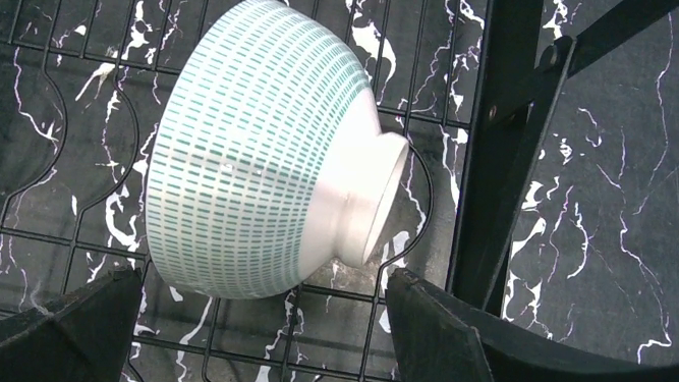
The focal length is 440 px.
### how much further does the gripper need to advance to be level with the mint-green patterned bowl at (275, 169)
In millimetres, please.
8

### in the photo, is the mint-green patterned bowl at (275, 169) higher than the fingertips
yes

